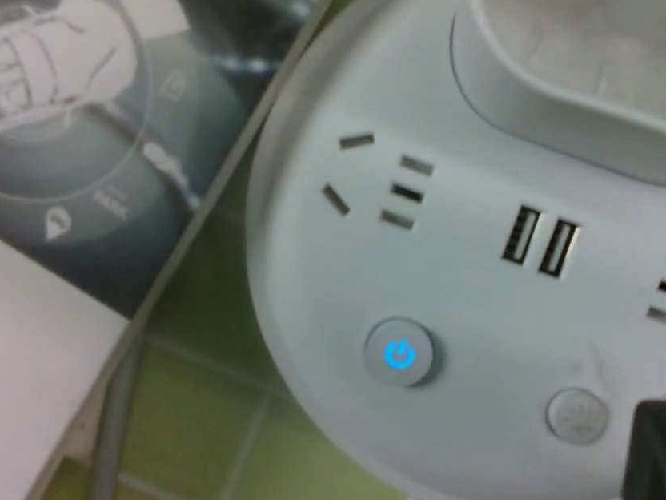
> The plain round button @ 578,417 and the spot at pixel 42,144: distance (inches)? Reply in plain English.
Somewhere around 5.6 inches.
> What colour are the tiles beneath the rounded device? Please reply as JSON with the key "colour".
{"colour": "green"}
> Please report the distance between the lens and the spot at pixel 30,80. Answer in inches. Reply in plain English.
Close to 6.3 inches.
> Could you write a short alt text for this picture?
A rounded white power strip with sockets, USB ports and push buttons sits on a green tiled surface.
> What's the distance to the spot at pixel 229,363 from the camera position (inches)? Reply in plain English.
Depth: 8.2 inches.
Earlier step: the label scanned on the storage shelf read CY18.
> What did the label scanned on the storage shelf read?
The label on the storage shelf read CY18.
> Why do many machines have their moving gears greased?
Grease reduces friction and wear between the gear teeth so they run smoothly and last longer.
> From the camera's point of view, which is nearer: the plain round button @ 578,417 or the spot at pixel 183,445? Reply in plain English.
That would be the plain round button @ 578,417.
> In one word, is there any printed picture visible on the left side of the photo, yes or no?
Yes
